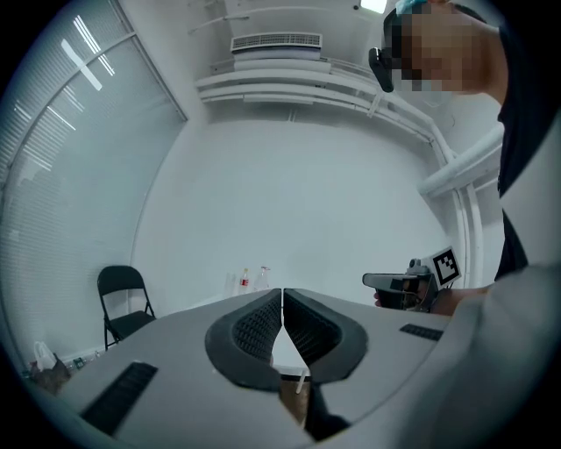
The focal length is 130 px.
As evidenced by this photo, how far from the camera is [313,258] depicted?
3.329 ft

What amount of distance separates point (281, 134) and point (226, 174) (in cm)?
78.2

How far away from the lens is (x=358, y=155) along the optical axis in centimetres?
126.5

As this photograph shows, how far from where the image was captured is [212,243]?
3.467ft

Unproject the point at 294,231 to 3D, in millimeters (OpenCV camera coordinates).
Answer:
(117, 65, 1070)

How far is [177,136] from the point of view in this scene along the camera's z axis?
1.05m

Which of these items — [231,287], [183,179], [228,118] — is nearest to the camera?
[231,287]

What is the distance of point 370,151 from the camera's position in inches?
50.55

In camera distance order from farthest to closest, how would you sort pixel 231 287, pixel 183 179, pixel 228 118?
pixel 228 118, pixel 183 179, pixel 231 287

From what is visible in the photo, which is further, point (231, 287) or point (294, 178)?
point (294, 178)

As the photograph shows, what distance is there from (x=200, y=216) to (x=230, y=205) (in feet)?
1.04

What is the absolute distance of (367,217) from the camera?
108.9 centimetres

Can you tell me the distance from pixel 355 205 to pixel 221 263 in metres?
1.28

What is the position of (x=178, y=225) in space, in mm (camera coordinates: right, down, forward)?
(-995, 17, 1100)

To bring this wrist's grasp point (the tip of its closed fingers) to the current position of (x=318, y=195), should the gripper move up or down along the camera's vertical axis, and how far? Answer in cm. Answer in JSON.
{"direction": "up", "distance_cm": 30.5}

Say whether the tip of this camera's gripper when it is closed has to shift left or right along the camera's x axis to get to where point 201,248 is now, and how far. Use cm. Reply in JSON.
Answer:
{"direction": "left", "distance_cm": 70.3}

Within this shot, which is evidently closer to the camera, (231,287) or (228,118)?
(231,287)

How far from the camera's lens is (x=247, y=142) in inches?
52.52

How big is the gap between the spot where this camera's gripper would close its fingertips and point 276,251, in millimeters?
939

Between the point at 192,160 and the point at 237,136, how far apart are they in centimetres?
60.6

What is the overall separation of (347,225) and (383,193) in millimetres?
592

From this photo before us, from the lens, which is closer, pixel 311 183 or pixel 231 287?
pixel 231 287

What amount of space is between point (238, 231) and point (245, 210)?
0.20 meters

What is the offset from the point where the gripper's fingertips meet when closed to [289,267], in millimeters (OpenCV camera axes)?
(62, 290, 891)

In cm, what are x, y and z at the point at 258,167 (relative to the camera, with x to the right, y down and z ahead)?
(-22.2, -55.5, 123.7)

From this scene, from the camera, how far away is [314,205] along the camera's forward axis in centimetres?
112.4

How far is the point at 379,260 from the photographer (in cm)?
99.0
